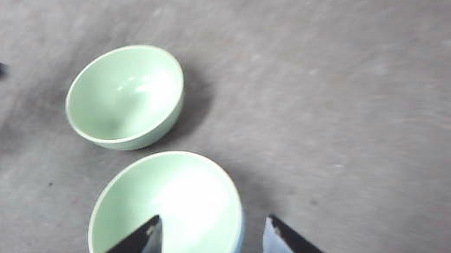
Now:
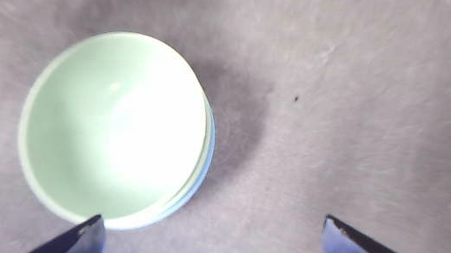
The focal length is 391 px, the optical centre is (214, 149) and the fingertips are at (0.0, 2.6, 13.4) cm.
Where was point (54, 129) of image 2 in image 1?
[114, 217]
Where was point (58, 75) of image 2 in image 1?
[124, 178]
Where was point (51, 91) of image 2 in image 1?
[117, 190]
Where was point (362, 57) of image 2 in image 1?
[373, 170]
